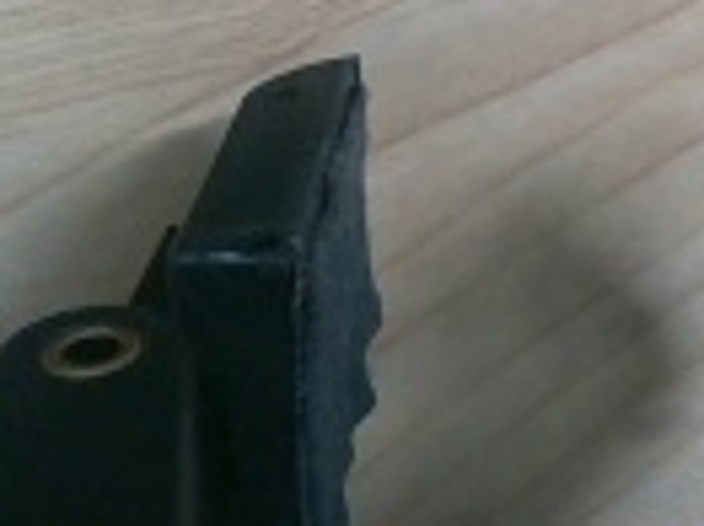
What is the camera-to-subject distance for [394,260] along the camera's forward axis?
0.371ft

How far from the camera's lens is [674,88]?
126mm

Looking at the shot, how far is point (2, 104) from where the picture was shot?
0.113 m

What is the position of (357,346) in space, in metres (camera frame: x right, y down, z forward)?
(0.001, 0.006, 0.087)

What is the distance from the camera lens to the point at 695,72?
0.419 ft

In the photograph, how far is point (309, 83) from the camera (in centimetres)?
9.1

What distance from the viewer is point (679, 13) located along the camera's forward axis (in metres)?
0.130

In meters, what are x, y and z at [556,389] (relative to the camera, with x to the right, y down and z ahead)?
(0.019, 0.012, 0.110)

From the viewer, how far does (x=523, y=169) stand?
0.391 feet

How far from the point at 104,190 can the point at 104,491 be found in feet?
0.176

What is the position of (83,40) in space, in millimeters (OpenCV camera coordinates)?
(-27, -22, 117)

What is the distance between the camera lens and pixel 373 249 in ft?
0.371

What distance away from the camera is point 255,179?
0.077 m

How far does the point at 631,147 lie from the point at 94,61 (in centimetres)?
5.6
